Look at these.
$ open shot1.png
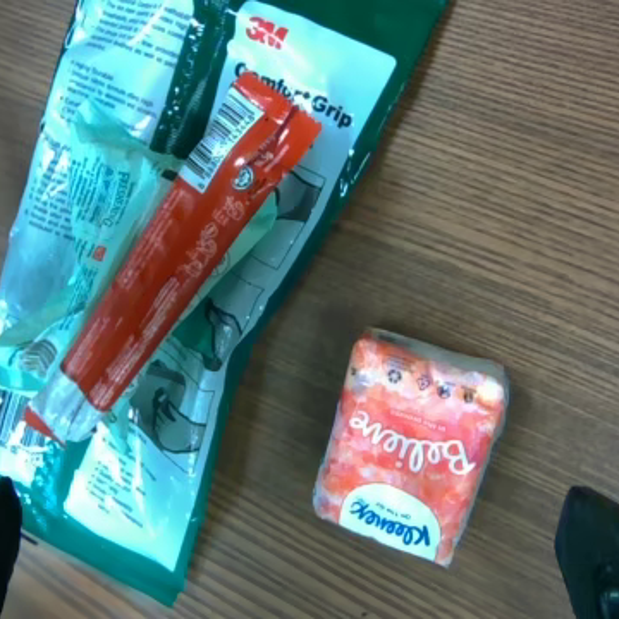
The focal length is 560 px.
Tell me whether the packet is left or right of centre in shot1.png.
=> Right
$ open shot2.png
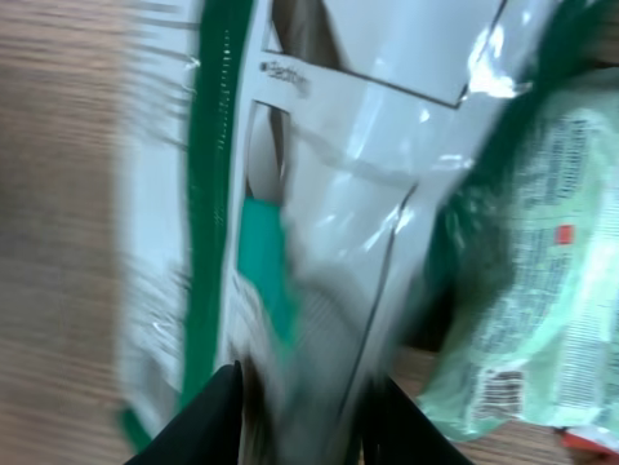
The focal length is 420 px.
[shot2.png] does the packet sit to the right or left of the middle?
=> Right
